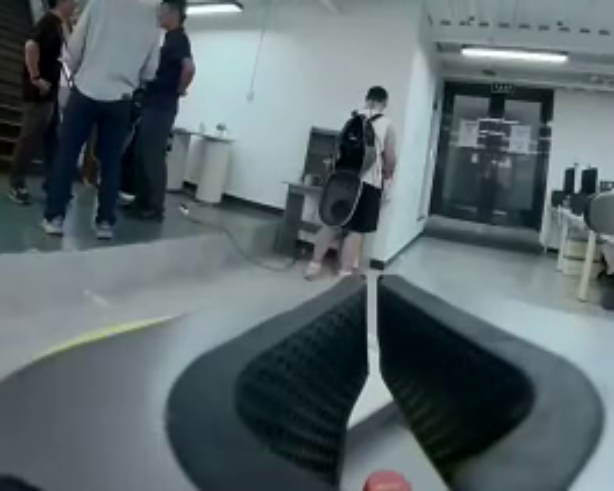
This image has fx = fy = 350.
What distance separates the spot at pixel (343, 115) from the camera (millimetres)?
It's roughly 3425 mm from the lens.

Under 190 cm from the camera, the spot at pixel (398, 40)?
No.

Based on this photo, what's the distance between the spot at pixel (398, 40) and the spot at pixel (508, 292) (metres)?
About 2.770 m.

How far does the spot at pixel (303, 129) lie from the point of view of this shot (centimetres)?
Looks like 363.8 cm.

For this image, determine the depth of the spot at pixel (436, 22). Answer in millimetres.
Around 3399 mm.

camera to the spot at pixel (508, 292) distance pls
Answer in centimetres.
Somewhere near 320.8 cm.

